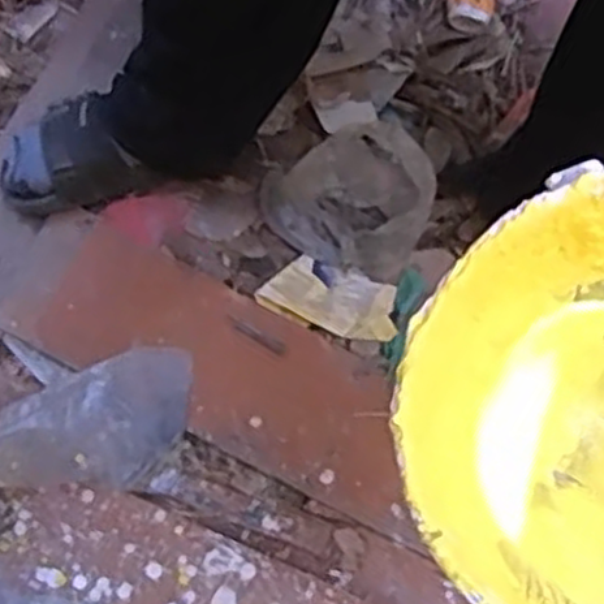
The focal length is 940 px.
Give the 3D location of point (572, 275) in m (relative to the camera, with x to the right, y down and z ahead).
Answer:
(0.117, -0.012, 0.406)

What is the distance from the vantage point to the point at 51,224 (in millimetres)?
1002

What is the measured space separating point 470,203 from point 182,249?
1.040ft

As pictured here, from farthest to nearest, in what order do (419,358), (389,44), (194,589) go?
(389,44) → (194,589) → (419,358)

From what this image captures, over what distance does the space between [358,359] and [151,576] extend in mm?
297

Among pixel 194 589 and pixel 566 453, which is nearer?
pixel 566 453

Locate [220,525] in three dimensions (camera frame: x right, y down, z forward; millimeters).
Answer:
(-80, 221, 924)

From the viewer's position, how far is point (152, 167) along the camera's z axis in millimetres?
975

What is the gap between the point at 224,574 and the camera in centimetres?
90.5

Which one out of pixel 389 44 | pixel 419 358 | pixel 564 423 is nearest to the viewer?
pixel 419 358

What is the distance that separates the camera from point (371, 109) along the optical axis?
40.99 inches

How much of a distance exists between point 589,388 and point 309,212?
0.609 m

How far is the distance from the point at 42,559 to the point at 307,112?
54.4 cm

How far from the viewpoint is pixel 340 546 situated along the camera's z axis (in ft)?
2.998

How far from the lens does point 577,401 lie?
1.296 feet

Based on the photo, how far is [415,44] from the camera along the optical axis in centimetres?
108.8

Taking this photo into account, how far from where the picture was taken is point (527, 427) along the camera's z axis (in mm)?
398

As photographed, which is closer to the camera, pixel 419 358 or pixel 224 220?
pixel 419 358

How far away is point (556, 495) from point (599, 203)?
0.395 ft

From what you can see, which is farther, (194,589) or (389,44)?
(389,44)

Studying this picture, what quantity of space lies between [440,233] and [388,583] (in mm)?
373

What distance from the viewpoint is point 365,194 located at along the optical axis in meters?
0.993

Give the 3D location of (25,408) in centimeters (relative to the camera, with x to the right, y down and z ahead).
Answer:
(-27.7, 10.6, 94.6)
